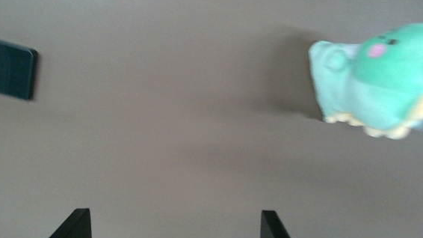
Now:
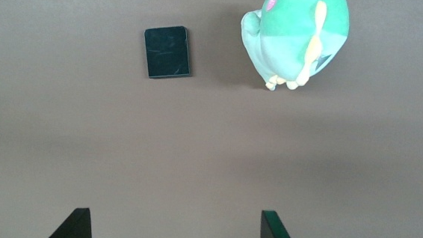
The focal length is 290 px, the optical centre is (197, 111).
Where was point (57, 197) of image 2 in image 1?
[83, 205]
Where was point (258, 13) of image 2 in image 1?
[343, 49]
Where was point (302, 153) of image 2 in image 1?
[343, 186]
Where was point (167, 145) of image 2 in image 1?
[210, 165]
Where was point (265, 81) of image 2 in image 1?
[325, 114]
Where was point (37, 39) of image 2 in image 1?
[87, 38]
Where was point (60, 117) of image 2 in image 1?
[100, 124]
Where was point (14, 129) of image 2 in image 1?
[46, 131]
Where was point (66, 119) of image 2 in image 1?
[106, 127]
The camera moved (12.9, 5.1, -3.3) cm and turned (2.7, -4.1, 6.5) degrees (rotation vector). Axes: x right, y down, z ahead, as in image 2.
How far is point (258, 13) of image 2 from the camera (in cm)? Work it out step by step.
Match in image 1: (343, 49)
Lens distortion: small
Corrected for the turn = (343, 49) rotated by (-2.7, 4.1, -6.5) degrees = (361, 43)
Disparity in x = 361 − 258 = 103 px
Pixels from centre = 361 − 197 = 164 px
Depth = (focal length × move right − pixels from centre × move ahead) / disparity = (290 × 12.9 − 164 × (-3.3)) / 103 = (3741 − (-541.2)) / 103 = 4282.2 / 103 = 41.6 cm
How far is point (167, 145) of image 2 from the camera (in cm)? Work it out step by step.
Match in image 1: (210, 165)
Lens distortion: small
Corrected for the turn = (210, 165) rotated by (-2.7, 4.1, -6.5) degrees = (238, 177)
Disparity in x = 238 − 167 = 71 px
Pixels from centre = 238 − 197 = 41 px
Depth = (focal length × move right − pixels from centre × move ahead) / disparity = (290 × 12.9 − 41 × (-3.3)) / 71 = (3741 − (-135.3)) / 71 = 3876.3 / 71 = 54.6 cm
